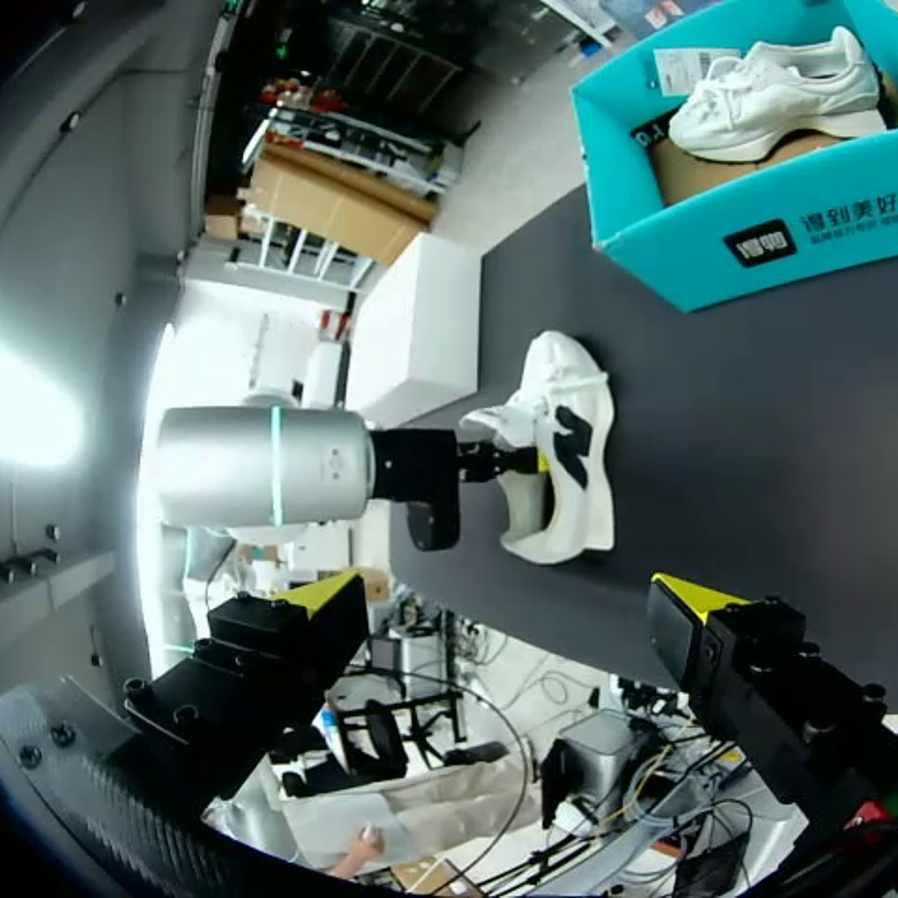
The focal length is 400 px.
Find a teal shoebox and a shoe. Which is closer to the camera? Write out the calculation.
Teal shoebox: pixel (713, 232), depth ≈ 25.1 cm
Shoe: pixel (558, 412), depth ≈ 43.4 cm
Comparison: 25.1 < 43.4
Closer: teal shoebox
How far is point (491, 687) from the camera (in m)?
1.762
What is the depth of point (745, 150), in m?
0.294
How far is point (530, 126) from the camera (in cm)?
210.1
